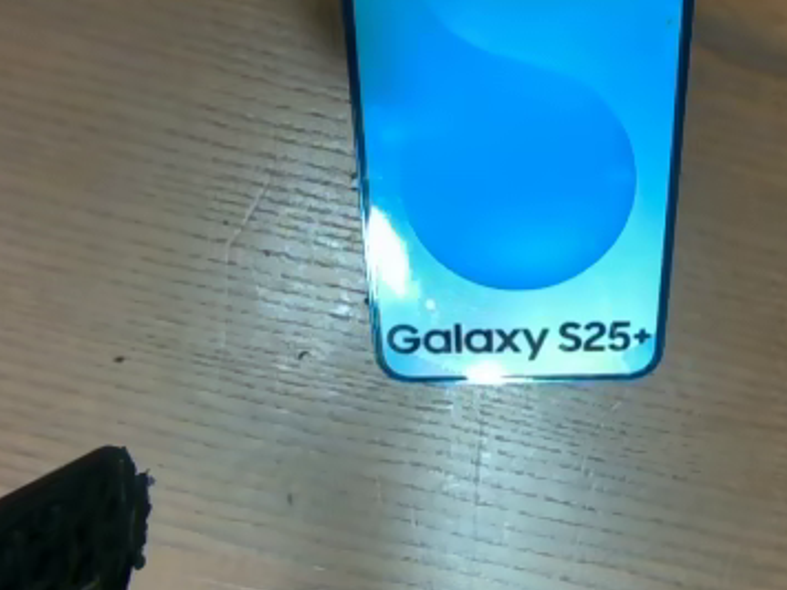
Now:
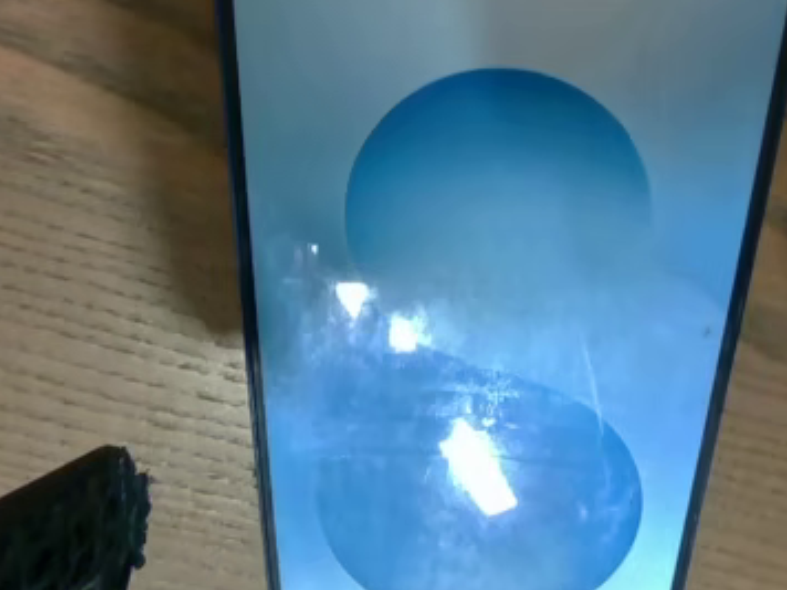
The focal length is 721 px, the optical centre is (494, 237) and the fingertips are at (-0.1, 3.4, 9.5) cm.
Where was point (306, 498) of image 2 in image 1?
[391, 163]
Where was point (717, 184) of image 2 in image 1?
out of view
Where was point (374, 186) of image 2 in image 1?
out of view
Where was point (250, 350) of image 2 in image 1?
[350, 53]
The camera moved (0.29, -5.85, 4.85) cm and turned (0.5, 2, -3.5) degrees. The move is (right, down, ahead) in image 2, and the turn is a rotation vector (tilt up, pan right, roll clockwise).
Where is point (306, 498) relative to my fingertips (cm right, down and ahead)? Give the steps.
In image 1: (391, 163)
Lens distortion: small
With the camera's turn undone = (391, 163) rotated by (-0.5, -2, 3.5) degrees = (370, 162)
Shift in y = 162 − 498 = -336 px
Pixels from centre = 162 − 237 = -75 px
Depth = (focal length × move down − pixels from centre × move ahead) / shift = (721 × (-5.85) − (-75) × 4.85) / (-336) = (-4217.85 − (-363.75)) / (-336) = -3854.1 / (-336) = 11.5 cm
Right of the camera = (x − centre x) × depth / focal length = (306 − 494) × 11.5 / 721 = -3.0 cm
Down from the camera = (y − centre y) × depth / focal length = (498 − 237) × 11.5 / 721 = 4.2 cm
Offset = (right, down, depth) − fingertips = (-3.0, 4.2, 11.5) − (-0.1, 3.4, 9.5) = (-2.9, 0.8, 2.0) cm
If I closed now, would that point be between the fingertips? maybe
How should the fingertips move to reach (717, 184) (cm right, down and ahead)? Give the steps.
In image 1: out of view, so can't triangulate
Depth ≈ 10.3 cm
Right of the camera = (x − centre x) × depth / focal length = (717 − 494) × 10.3 / 721 = 3.2 cm
Down from the camera = (y − centre y) × depth / focal length = (184 − 237) × 10.3 / 721 = -0.8 cm
Offset = (right, down, depth) − fingertips = (3.2, -0.8, 10.3) − (-0.1, 3.4, 9.5) = (3.3, -4.2, 0.8) cm
If I closed now, would that point be between the fingertips? no
